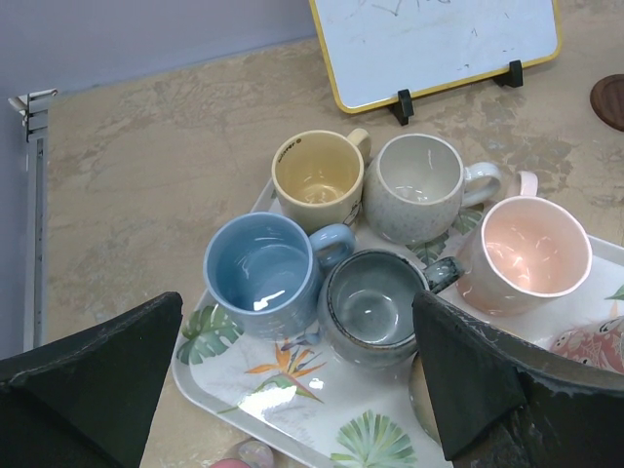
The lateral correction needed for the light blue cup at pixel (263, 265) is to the left.
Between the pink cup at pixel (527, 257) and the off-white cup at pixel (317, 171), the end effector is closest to the off-white cup.
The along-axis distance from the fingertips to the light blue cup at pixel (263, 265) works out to fifteen centimetres.
